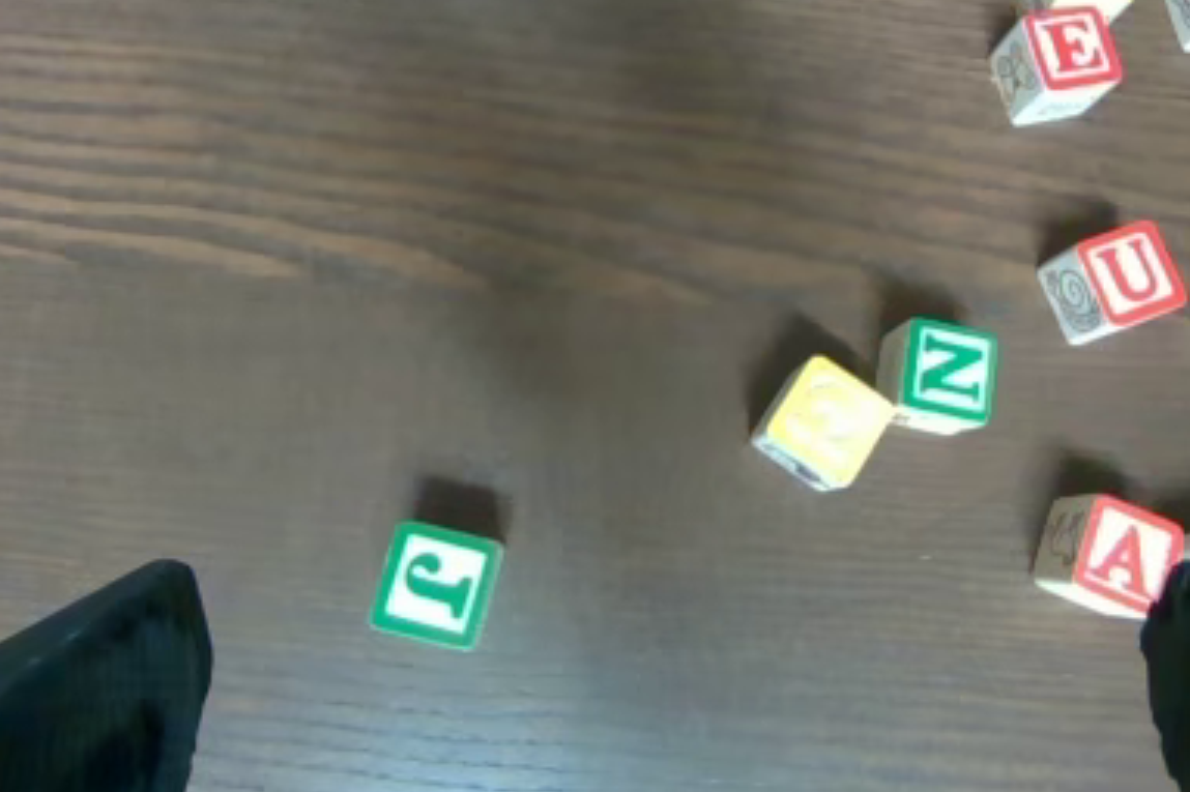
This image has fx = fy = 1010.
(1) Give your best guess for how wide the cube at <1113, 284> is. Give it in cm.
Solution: 4 cm
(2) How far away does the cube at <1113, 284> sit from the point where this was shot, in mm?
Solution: 329 mm
